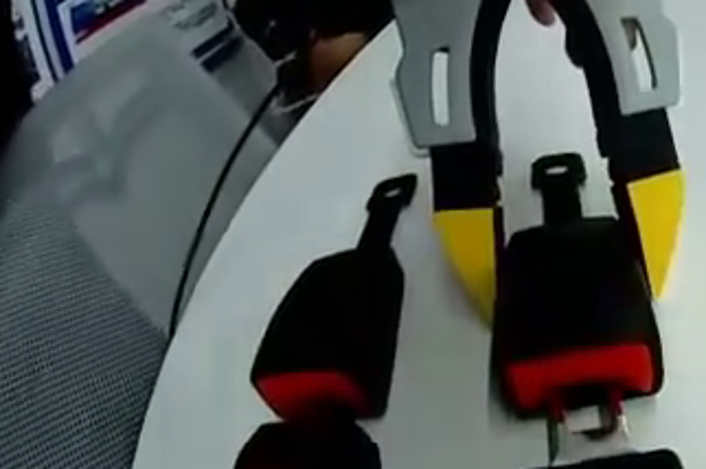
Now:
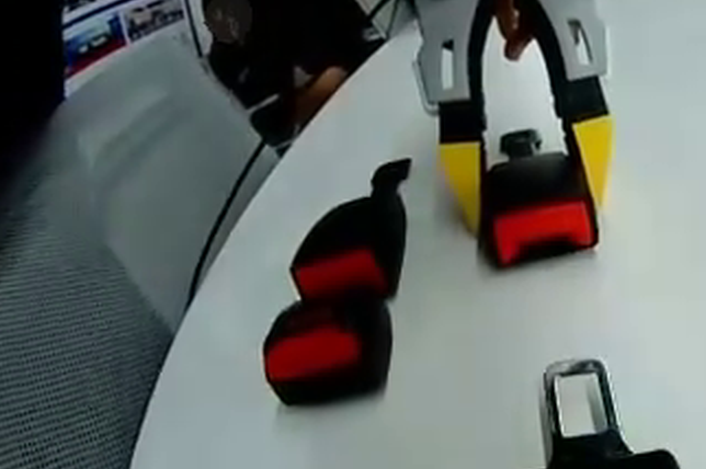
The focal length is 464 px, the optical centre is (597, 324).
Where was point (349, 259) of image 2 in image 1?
[319, 378]
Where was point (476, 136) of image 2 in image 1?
[488, 197]
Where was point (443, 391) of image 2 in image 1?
out of view
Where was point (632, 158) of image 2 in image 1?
out of view
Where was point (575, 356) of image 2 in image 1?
out of view
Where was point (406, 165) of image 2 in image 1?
[411, 185]
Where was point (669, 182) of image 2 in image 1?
out of view
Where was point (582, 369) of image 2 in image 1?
out of view
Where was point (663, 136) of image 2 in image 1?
out of view
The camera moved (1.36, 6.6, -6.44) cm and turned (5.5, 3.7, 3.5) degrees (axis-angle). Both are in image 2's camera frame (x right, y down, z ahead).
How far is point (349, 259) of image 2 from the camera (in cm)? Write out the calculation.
Same point in image 1: (319, 378)
Lens distortion: too large to triangulate
Depth ≈ 19.1 cm
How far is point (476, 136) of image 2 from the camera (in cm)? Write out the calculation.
Same point in image 1: (488, 197)
Lens distortion: too large to triangulate
Depth ≈ 21.2 cm
